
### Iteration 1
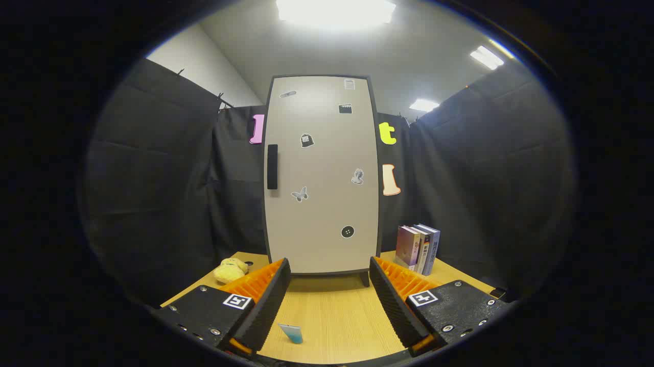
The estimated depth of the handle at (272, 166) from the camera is 47.8 cm.
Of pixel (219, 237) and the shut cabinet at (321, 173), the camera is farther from pixel (219, 237).

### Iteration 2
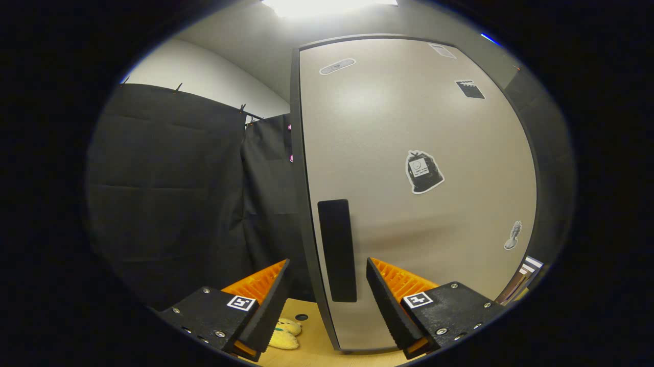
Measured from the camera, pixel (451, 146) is 15.1 cm away.
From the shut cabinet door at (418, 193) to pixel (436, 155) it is 5.4 cm.
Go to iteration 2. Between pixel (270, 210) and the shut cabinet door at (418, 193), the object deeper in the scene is pixel (270, 210).
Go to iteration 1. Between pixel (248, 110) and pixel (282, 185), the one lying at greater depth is pixel (248, 110).

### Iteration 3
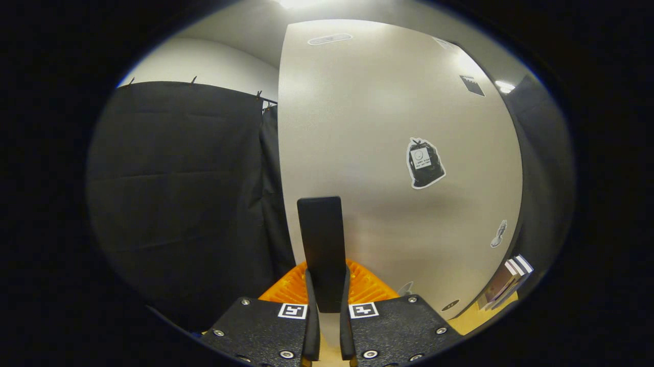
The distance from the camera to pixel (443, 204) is 13.4 cm.

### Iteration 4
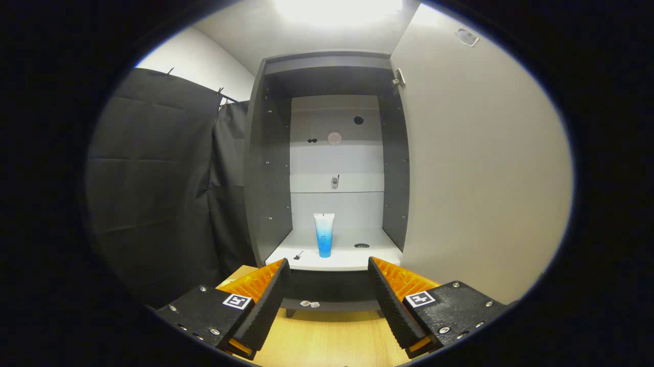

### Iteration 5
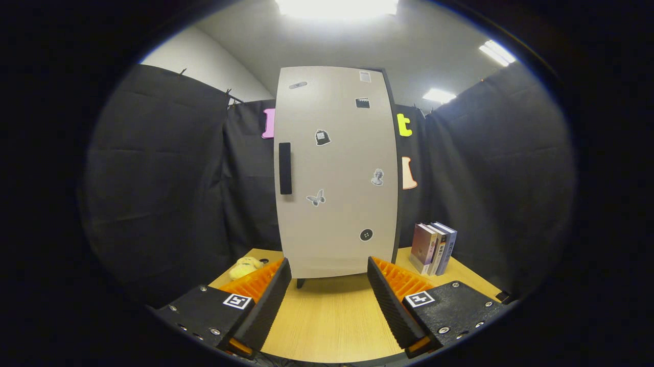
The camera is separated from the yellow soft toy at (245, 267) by 51.9 cm.
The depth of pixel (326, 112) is 38.6 cm.
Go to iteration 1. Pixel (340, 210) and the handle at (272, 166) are 25.8 cm apart.
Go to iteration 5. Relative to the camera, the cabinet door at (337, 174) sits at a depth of 40.2 cm.
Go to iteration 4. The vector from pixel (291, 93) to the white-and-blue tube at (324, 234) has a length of 57.6 cm.
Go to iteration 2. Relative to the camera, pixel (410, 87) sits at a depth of 16.2 cm.
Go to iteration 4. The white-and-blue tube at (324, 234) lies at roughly 39.0 cm from the camera.
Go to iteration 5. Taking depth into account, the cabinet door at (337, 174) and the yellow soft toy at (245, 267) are 53.2 cm apart.
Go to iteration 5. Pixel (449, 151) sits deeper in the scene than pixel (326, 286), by 58.9 cm.
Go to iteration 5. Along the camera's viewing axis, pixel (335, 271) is 41.3 cm out.
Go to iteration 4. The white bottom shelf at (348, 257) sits 38.4 cm from the camera.
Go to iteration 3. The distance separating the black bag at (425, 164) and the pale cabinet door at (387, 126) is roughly 5.3 cm.
